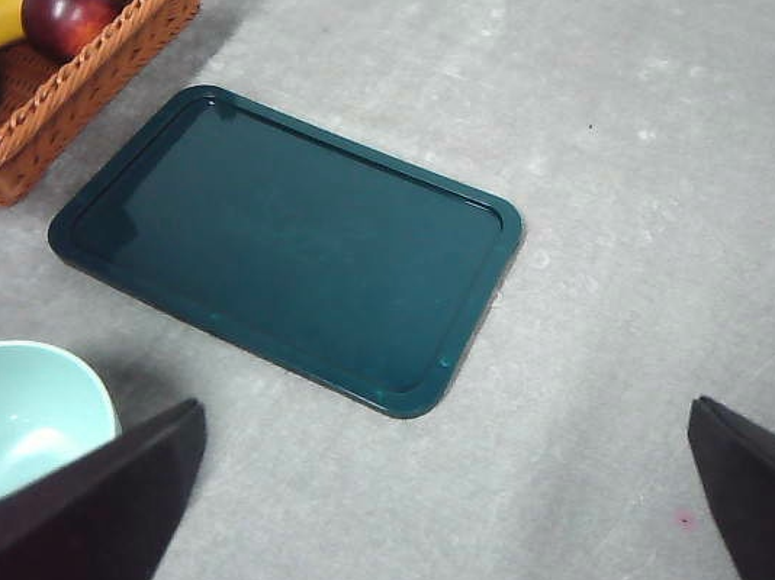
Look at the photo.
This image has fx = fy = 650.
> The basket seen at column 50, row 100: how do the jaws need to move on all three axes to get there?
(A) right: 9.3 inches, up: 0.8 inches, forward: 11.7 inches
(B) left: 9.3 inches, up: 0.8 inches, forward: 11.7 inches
B
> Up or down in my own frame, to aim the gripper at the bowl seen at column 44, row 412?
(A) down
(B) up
A
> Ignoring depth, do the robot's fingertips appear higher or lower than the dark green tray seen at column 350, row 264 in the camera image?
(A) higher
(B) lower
B
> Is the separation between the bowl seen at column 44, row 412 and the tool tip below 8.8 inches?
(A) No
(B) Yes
A
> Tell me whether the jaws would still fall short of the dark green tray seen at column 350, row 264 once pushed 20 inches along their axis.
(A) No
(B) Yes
A
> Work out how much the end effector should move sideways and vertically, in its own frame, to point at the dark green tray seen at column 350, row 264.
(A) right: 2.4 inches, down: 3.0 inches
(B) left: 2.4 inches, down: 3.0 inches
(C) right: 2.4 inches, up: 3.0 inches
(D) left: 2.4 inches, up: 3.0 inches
B
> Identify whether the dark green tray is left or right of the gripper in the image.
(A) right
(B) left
B
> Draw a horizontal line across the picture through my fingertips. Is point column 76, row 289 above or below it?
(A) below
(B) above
B
